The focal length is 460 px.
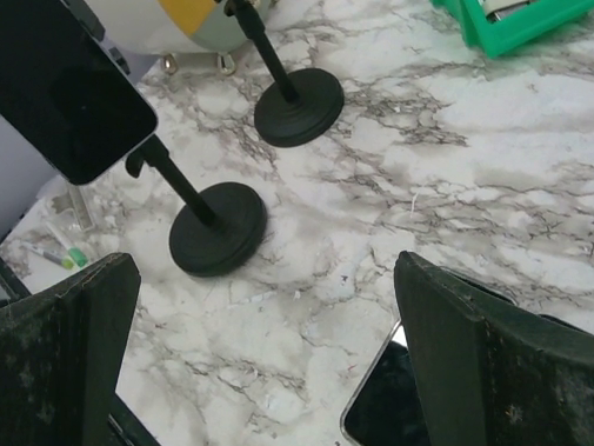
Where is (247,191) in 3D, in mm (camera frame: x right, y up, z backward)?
(-53, 34, -492)

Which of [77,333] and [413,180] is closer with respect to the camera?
[77,333]

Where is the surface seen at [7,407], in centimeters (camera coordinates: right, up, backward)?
(-5.0, -3.2, -7.9)

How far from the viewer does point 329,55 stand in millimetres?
578

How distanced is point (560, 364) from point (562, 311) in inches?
12.37

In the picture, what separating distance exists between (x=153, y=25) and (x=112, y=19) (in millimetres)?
74

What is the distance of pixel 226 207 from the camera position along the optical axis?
482 mm

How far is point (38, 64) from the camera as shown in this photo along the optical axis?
0.25m

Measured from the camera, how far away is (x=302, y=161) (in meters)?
0.51

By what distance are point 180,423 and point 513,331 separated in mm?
391

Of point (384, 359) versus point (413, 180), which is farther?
point (413, 180)

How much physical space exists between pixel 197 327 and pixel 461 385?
38.9 centimetres

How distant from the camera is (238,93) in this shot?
61.7cm

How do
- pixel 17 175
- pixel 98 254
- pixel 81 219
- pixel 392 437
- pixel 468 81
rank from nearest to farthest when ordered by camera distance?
pixel 392 437 < pixel 468 81 < pixel 98 254 < pixel 81 219 < pixel 17 175

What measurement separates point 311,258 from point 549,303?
0.20 meters

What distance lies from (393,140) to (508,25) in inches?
5.86

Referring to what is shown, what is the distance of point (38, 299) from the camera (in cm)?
10.0

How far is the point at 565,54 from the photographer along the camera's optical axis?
43.7 centimetres

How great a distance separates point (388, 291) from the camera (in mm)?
394

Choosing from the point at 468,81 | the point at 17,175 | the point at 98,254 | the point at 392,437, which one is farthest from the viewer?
the point at 17,175

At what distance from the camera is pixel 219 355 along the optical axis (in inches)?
16.91

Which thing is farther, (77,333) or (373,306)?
(373,306)

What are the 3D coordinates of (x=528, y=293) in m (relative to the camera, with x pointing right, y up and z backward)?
(0.172, -0.052, -0.349)
